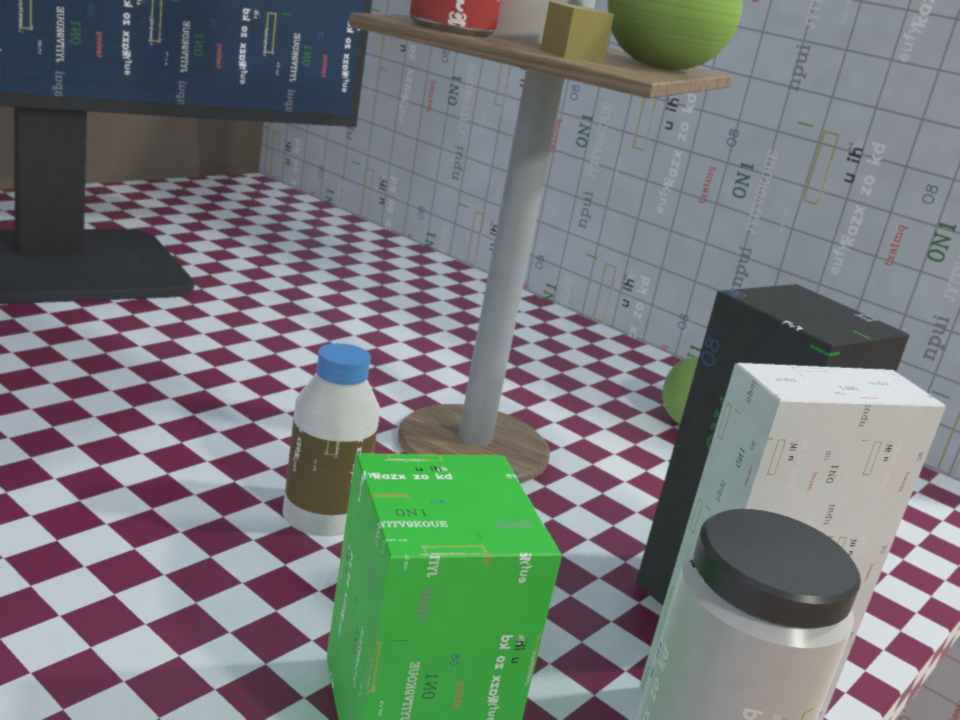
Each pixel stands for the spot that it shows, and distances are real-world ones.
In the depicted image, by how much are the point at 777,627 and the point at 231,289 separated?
0.69 meters

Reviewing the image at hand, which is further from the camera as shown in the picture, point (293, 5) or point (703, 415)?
point (293, 5)

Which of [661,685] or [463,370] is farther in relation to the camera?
[463,370]

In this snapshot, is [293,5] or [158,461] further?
[293,5]

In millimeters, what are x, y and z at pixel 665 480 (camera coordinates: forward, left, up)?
(584, -108, -70)

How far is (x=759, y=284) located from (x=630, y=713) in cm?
51.1

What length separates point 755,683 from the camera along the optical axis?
381mm

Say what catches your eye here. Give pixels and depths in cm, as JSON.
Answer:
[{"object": "jar", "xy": [753, 622], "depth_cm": 37.7}, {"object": "bottle", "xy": [329, 439], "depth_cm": 57.6}]

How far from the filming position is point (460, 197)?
1.13m

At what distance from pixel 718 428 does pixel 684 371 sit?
0.36 m

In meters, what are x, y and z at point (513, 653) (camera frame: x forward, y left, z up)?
(0.426, -0.014, -0.125)

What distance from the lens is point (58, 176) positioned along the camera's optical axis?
2.931ft

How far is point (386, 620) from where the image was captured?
40.0cm

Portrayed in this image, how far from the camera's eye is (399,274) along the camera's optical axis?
42.23 inches

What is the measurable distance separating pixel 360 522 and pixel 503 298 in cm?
27.4

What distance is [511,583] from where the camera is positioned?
0.41 metres

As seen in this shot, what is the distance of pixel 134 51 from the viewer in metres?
0.87

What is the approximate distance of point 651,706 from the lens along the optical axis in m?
0.42
